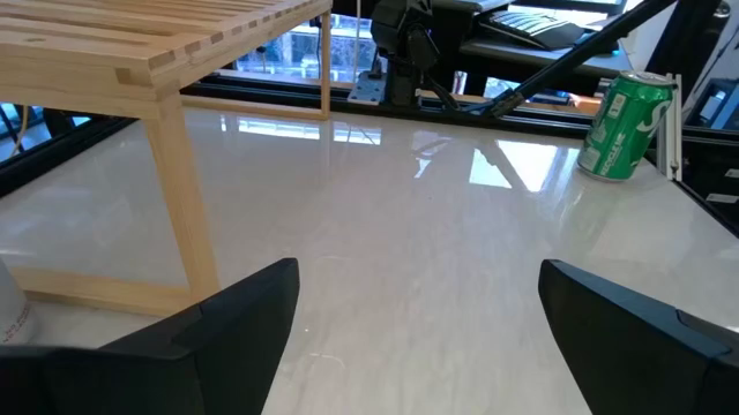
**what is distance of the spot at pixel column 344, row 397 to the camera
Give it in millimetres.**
roughly 214 millimetres

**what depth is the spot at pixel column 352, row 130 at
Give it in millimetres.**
roughly 530 millimetres

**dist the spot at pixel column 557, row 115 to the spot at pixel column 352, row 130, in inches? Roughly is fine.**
roughly 13 inches

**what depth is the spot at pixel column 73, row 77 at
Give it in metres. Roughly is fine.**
roughly 0.16 metres

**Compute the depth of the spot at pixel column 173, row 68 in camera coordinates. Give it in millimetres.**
roughly 170 millimetres

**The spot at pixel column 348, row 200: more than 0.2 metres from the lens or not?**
yes

